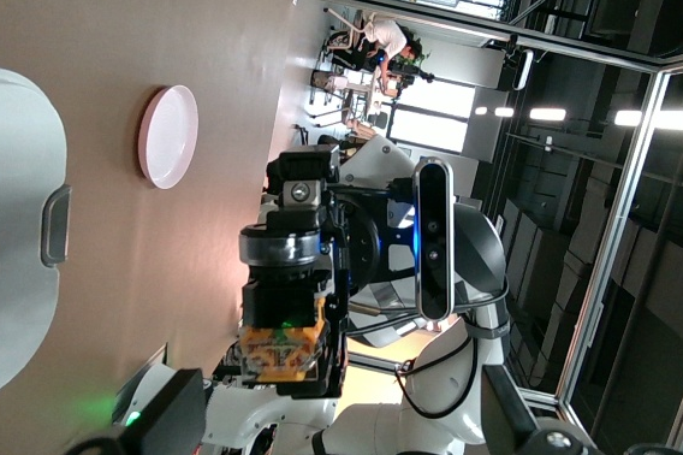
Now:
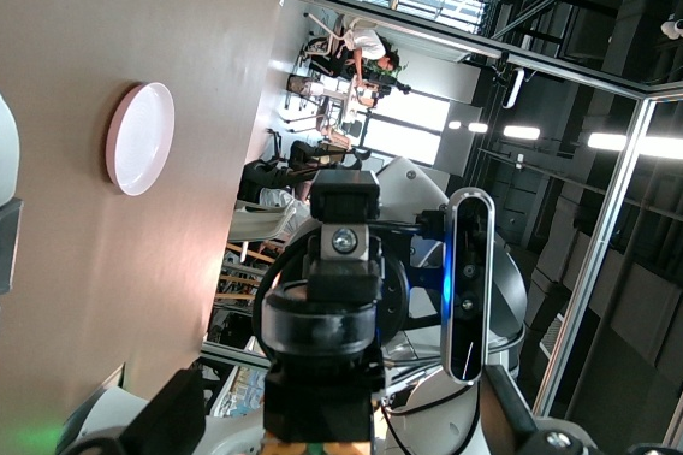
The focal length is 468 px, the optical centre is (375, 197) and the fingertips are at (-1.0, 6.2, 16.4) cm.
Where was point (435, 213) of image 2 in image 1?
[405, 180]
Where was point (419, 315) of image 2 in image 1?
[397, 269]
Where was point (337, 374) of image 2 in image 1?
[291, 280]
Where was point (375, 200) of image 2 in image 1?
[327, 163]
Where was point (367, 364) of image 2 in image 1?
[315, 273]
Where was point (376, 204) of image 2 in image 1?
[329, 166]
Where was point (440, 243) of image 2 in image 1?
[411, 206]
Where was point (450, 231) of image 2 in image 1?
[415, 194]
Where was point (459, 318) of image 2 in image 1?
[426, 266]
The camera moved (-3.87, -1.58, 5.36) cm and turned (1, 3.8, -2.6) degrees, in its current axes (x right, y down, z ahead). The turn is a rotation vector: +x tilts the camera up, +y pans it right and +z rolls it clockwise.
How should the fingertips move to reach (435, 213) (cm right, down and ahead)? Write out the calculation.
Same point in image 1: (405, 180)
Lens distortion: small
Corrected for the turn = (405, 180) rotated by (-1, -3.8, 2.6) degrees = (374, 189)
Shift in x = 374 - 435 = -61 px
Pixels from centre = 374 - 375 = -1 px
Depth = (focal length · move right - pixels from centre · move ahead) / shift = (468 · (-3.87) - (-1) · 5.36) / (-61) = (-1811.16 - (-5.36)) / (-61) = -1805.8 / (-61) = 29.6 cm
Right of the camera = (x - centre x) · depth / focal length = (435 - 375) · 29.6 / 468 = 3.8 cm
Down from the camera = (y - centre y) · depth / focal length = (213 - 197) · 29.6 / 468 = 1.0 cm
From the fingertips = (right, down, depth) - fingertips = (3.8, 1.0, 29.6) - (-1.0, 6.2, 16.4) = (4.8, -5.2, 13.2) cm
Would closing now pinch that exact spot? no
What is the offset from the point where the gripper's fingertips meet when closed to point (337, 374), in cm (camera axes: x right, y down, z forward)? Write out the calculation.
Same point in image 1: (291, 280)
Lens distortion: small
Corrected for the turn = (291, 280) rotated by (-1, -3.8, 2.6) degrees = (254, 285)
Shift in y = 285 - 374 = -89 px
Pixels from centre = 285 - 197 = 88 px
Depth = (focal length · move down - pixels from centre · move ahead) / shift = (468 · (-1.58) - 88 · 5.36) / (-89) = (-739.44 - 471.68) / (-89) = -1211.12 / (-89) = 13.6 cm
Right of the camera = (x - centre x) · depth / focal length = (337 - 375) · 13.6 / 468 = -1.1 cm
Down from the camera = (y - centre y) · depth / focal length = (374 - 197) · 13.6 / 468 = 5.1 cm
From the fingertips = (right, down, depth) - fingertips = (-1.1, 5.1, 13.6) - (-1.0, 6.2, 16.4) = (-0.1, -1.1, -2.8) cm
Would closing now pinch that exact spot? maybe
